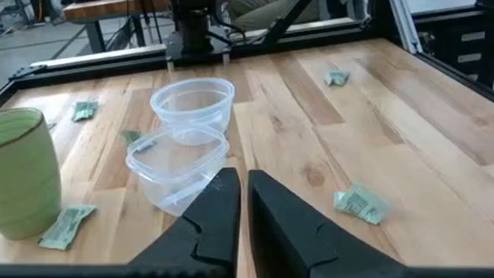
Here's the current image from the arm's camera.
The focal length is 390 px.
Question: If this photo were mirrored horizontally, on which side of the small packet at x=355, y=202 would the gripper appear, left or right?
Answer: right

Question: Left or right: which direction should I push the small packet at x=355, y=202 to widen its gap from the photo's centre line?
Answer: right

